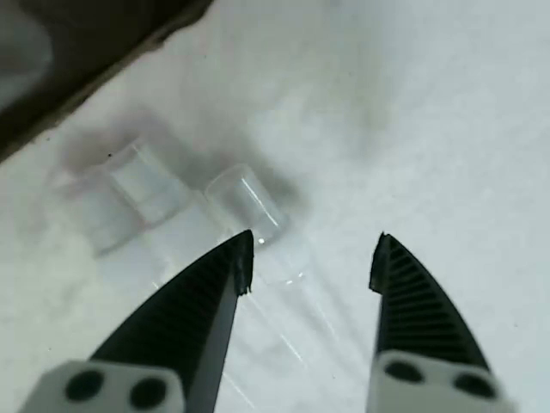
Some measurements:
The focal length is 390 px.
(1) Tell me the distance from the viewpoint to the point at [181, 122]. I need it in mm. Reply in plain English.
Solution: In this image, the depth of the point at [181, 122] is roughly 140 mm.
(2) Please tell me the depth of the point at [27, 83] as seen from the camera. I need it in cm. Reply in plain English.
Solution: From the lens, the point at [27, 83] is about 13.0 cm away.
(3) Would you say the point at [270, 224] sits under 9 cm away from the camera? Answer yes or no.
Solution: No
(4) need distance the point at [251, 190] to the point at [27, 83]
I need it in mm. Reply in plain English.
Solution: The distance separating the point at [251, 190] and the point at [27, 83] is roughly 84 mm.
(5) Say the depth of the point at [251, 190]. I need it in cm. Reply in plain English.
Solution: The point at [251, 190] is at a depth of 15.1 cm.
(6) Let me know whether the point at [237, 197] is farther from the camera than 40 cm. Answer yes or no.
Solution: No
